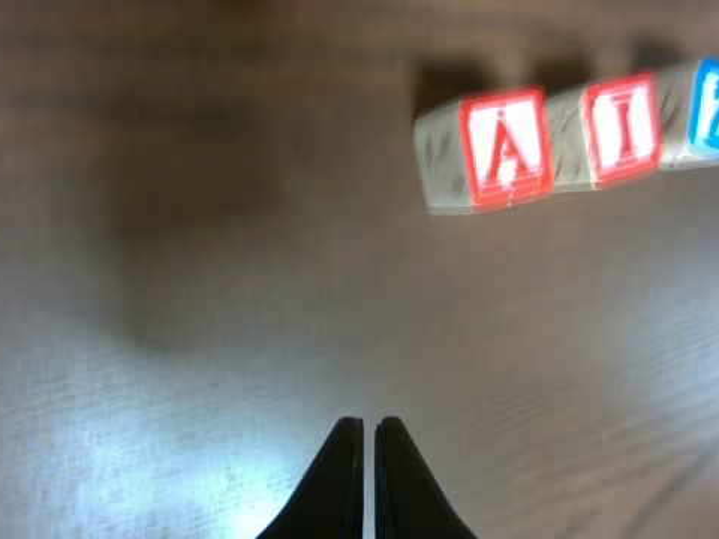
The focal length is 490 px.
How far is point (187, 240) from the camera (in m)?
0.14
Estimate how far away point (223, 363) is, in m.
0.15
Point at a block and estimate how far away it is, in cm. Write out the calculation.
Location: (484, 154)
Edges: (418, 164), (548, 142)
Apparent size = √((548 − 418)² + (164 − 142)²) = 132 px
Physical size ≈ 4.1 cm
Depth = focal length × physical size ÷ apparent size = 490 × 4.1 ÷ 132 = 15.2 cm
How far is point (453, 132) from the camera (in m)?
0.14
